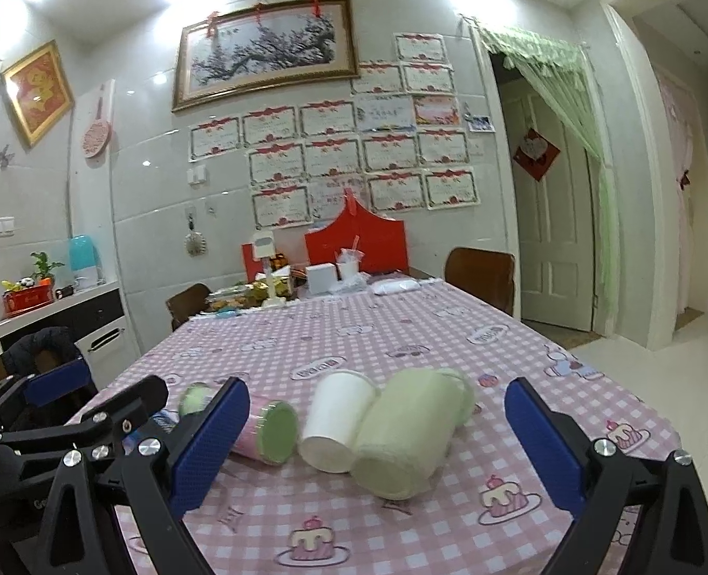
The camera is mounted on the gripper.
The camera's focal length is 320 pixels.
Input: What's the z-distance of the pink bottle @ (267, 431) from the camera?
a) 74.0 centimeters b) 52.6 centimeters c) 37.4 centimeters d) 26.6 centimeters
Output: d
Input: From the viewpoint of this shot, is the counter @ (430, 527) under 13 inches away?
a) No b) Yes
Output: b
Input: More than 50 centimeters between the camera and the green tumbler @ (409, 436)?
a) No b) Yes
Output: a
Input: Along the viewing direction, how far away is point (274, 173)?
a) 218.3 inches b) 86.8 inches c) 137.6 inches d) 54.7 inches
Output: d
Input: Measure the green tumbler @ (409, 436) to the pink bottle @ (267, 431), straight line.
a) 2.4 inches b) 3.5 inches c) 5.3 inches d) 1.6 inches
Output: c
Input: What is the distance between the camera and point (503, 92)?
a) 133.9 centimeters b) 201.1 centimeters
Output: b
